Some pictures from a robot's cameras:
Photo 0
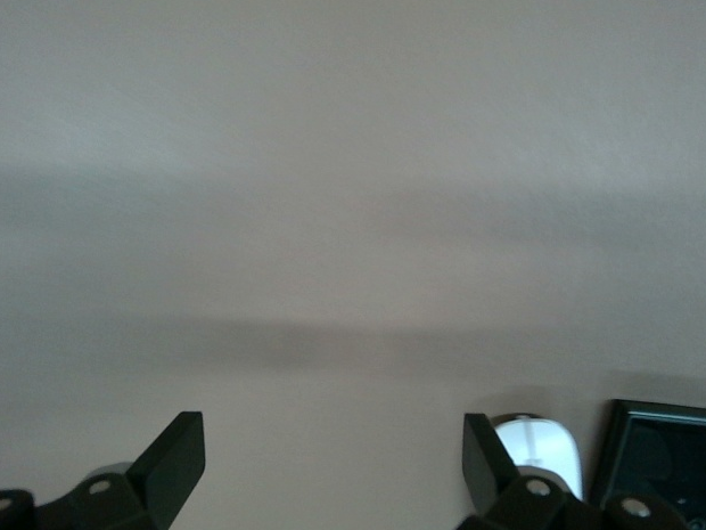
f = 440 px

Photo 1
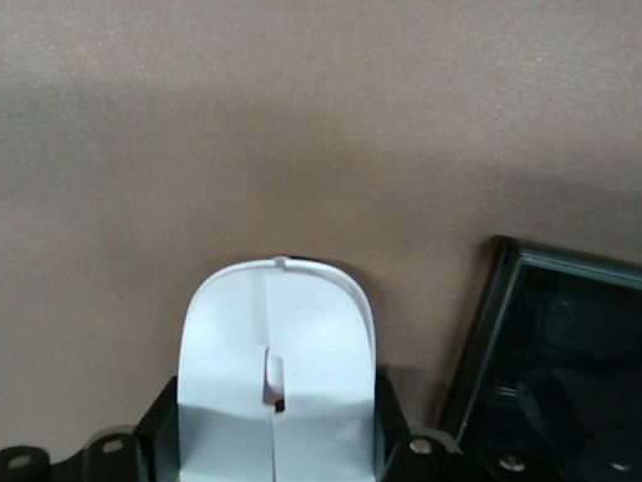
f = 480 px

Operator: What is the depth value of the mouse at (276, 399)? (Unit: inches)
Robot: 5.2
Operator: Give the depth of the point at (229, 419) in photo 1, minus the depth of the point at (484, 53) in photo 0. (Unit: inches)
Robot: -4.0
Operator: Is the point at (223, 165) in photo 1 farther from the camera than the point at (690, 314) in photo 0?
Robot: no
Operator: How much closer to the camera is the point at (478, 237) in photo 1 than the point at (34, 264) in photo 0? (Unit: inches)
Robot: 4.4
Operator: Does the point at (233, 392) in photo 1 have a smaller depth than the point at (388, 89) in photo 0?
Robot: yes
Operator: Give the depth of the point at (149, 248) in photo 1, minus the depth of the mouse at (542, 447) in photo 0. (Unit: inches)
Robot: -4.6
